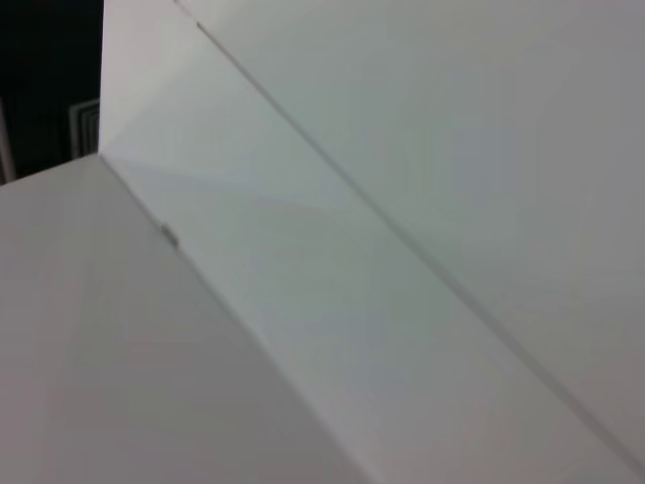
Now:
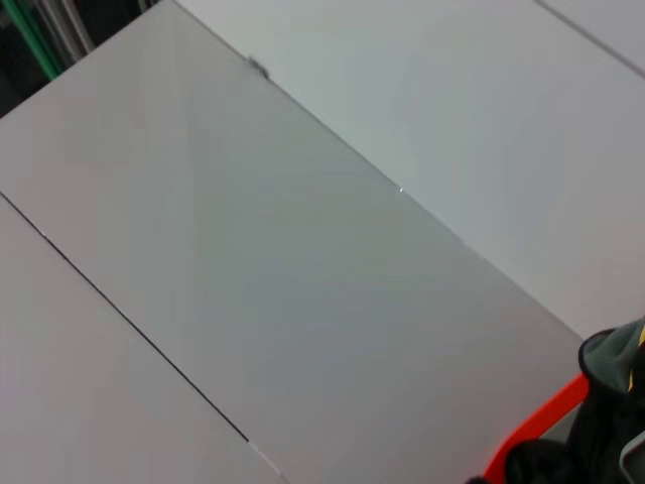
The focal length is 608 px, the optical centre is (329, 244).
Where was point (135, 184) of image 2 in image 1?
[7, 327]
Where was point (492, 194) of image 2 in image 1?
[367, 406]
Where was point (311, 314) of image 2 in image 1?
out of view
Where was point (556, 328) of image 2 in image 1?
out of view
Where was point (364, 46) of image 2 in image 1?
[272, 245]
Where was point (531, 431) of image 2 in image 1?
out of view
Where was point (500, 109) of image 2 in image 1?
[383, 331]
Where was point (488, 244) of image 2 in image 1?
[357, 455]
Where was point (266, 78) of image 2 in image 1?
[175, 247]
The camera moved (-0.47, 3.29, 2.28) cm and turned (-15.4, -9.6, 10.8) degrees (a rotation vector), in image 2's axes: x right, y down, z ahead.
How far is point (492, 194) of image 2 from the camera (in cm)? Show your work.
Same point in image 1: (367, 406)
Lens distortion: small
With the camera's turn undone = (367, 406) rotated by (15.4, 9.6, -10.8) degrees = (483, 222)
Parallax in y = 222 - 194 = 28 px
Pixels from centre = 222 - 244 = -22 px
Depth = (focal length * move down - pixels from centre * move ahead) / parallax = (608 * 3.29 - (-22) * 2.28) / 28 = (2000.32 - (-50.16)) / 28 = 2050.48 / 28 = 73.2 cm
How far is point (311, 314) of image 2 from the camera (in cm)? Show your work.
Same point in image 1: out of view, so can't triangulate
Depth by eye ~ 81.7 cm
